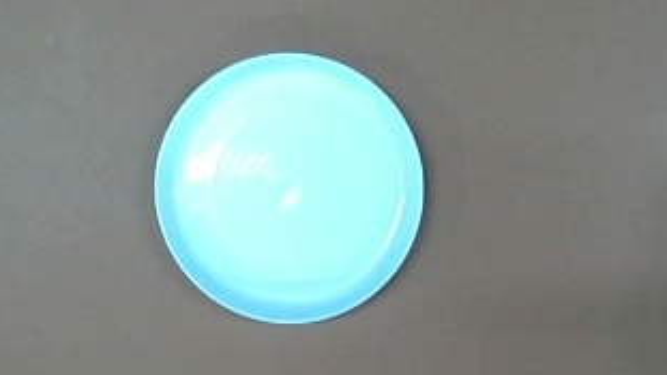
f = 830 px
What's the minimum gripper opening that fits around the blue plate? Measure in cm. 18.5 cm
What depth would a depth sensor at the camera report for the blue plate? Measure in cm. 58.1 cm
